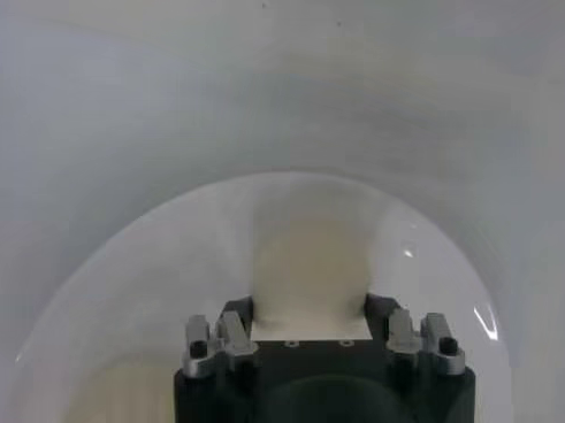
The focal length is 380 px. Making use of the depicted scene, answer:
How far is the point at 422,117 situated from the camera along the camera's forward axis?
267 millimetres

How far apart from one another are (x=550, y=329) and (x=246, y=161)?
0.27m

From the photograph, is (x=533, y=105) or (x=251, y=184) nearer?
(x=251, y=184)

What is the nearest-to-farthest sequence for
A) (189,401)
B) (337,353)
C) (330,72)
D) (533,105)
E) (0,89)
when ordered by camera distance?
(189,401), (337,353), (0,89), (330,72), (533,105)

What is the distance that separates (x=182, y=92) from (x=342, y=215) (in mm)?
121

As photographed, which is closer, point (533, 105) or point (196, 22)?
point (196, 22)

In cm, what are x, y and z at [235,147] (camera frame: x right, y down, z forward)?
(-2.9, -3.9, 23.7)

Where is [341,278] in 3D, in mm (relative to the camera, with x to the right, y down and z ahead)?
(35, 40, 225)

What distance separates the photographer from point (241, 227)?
0.22 metres

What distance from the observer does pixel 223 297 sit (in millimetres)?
232

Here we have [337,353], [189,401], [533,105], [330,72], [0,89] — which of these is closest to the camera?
[189,401]

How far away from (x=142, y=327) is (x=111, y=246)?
0.167 ft

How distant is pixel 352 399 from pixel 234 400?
0.137ft

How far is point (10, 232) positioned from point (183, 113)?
0.379 feet

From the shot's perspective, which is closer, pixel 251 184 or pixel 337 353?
pixel 337 353

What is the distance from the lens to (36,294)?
211 mm

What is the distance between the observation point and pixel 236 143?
237mm

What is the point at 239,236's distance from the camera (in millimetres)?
221

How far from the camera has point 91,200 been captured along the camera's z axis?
0.22 metres

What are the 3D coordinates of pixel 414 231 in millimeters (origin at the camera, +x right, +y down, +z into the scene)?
(84, 13, 239)

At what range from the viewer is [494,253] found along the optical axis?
28.0 cm

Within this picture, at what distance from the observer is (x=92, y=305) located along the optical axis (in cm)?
20.3

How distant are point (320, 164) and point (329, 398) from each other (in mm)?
154
